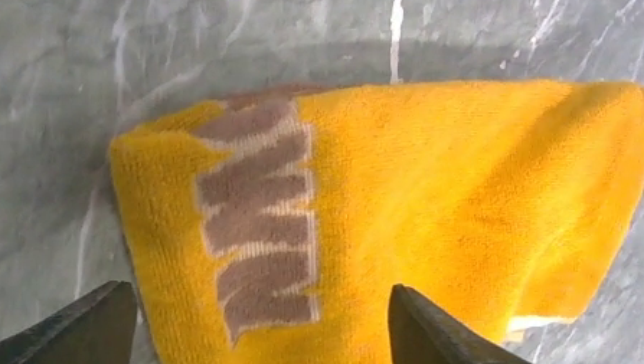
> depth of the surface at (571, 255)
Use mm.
291
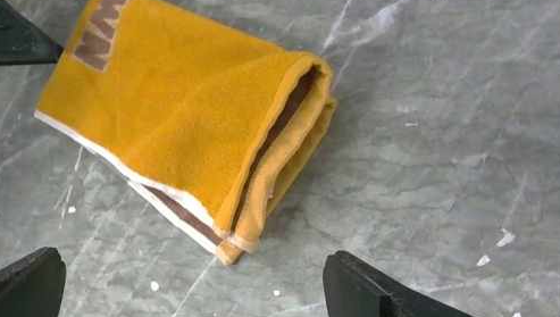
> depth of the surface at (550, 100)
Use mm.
272
